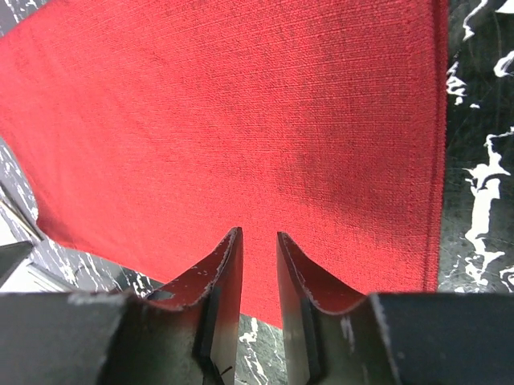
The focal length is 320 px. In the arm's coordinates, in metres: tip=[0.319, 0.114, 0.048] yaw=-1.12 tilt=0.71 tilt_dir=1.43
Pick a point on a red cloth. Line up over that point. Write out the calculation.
Red cloth: at (165, 123)
Going straight down, the gripper lands at: (297, 203)
Error right in the image ~ -0.103 m
Error up in the image ~ 0.030 m
Image right, in the arm's axes = (cos(yaw), sin(yaw)) = (cos(-1.12), sin(-1.12)) = (0.436, -0.900)
Image up, in the arm's axes = (-sin(yaw), cos(yaw)) = (0.900, 0.436)
Move = error right * image right + error up * image up = -0.103 * (0.436, -0.900) + 0.030 * (0.900, 0.436) = (-0.018, 0.106) m
New position = tip + move = (0.319, 0.114) + (-0.018, 0.106) = (0.301, 0.220) m
Length of the move = sqrt((-0.018)**2 + 0.106**2) = 0.108 m
Already lined up (within 0.02 m)? 0.108 >= 0.02, so no
